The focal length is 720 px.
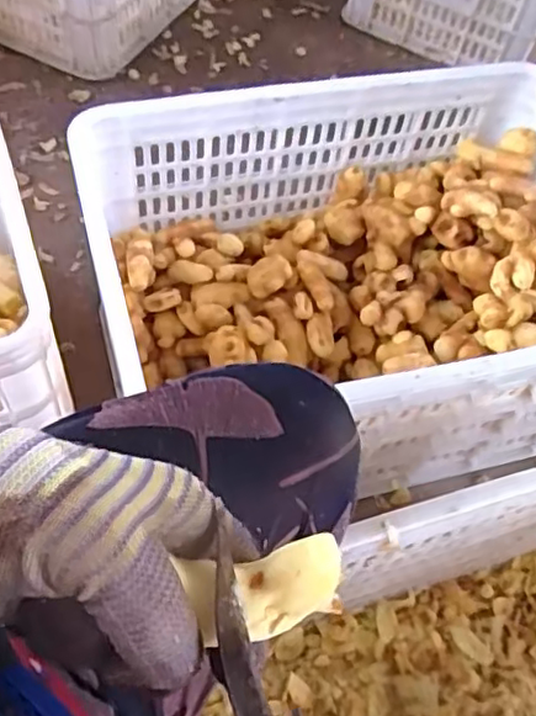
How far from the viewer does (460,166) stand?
0.842 m

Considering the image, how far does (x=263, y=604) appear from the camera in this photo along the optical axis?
247mm

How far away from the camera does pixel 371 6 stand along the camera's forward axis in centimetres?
124.1

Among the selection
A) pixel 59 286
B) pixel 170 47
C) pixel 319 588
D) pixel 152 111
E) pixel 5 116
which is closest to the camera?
pixel 319 588

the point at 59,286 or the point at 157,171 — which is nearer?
the point at 157,171

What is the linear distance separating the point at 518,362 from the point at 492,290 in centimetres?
21.4

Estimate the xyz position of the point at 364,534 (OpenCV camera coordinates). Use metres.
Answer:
(0.066, 0.121, 0.492)

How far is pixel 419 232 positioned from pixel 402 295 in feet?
0.254

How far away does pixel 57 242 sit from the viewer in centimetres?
95.3

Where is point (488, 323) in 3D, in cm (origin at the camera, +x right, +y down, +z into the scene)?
(23.2, -3.6, 75.8)

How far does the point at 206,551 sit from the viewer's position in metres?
0.252

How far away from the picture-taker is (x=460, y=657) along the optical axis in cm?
69.2

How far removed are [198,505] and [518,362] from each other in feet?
1.375

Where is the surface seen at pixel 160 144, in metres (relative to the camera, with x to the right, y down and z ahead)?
(-0.110, -0.218, 0.739)

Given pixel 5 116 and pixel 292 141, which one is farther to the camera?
pixel 5 116

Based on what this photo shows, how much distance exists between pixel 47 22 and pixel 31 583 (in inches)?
41.73

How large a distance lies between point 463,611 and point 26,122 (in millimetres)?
888

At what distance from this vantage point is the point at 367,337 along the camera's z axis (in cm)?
81.2

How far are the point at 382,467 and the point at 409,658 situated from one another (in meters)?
0.192

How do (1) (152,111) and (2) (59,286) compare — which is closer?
(1) (152,111)

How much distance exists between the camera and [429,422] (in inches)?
27.06

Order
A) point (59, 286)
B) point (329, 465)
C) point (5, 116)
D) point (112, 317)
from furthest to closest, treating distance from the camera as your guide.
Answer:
point (5, 116), point (59, 286), point (112, 317), point (329, 465)

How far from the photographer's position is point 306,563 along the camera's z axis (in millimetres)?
245
